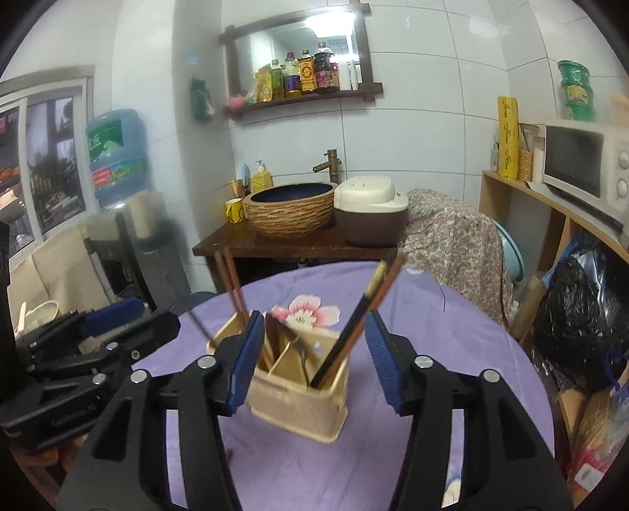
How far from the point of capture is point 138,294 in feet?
2.743

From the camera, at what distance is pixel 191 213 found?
90.3cm

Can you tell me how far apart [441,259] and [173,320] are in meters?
0.714

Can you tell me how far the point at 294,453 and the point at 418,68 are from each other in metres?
1.324

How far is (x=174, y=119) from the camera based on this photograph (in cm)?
72.5

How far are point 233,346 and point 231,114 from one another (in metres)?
1.267

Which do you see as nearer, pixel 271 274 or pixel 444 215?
pixel 444 215

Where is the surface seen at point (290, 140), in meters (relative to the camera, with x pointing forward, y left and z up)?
(1.074, 0.117, 0.546)

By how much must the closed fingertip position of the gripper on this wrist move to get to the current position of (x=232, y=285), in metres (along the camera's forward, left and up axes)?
(0.135, 0.096, 0.000)

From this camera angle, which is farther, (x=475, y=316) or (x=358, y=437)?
(x=475, y=316)

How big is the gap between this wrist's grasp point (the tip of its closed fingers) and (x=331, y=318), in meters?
0.347

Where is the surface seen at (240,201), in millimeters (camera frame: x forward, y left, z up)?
(1111, 358, 254)

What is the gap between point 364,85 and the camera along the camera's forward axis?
2.748 ft

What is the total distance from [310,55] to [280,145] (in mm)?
486

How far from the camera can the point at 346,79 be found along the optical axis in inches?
32.30

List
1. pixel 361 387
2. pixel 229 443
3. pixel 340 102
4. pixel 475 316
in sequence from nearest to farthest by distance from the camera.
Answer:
pixel 229 443, pixel 361 387, pixel 475 316, pixel 340 102

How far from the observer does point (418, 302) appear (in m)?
0.458

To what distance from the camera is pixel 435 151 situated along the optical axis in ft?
3.109

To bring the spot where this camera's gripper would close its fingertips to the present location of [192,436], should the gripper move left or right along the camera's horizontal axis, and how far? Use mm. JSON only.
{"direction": "left", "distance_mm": 35}

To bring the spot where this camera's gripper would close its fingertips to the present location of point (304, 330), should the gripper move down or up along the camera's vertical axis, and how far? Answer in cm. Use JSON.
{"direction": "down", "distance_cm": 4.3}

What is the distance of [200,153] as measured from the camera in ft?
2.992

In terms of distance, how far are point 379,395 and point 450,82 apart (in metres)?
1.220

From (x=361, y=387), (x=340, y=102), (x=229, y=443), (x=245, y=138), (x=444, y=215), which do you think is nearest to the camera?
(x=229, y=443)

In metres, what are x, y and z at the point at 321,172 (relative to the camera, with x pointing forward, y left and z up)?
(1.118, -0.033, 0.393)

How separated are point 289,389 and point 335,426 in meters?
0.111

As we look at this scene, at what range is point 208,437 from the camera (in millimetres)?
47

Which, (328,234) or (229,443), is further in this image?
(328,234)
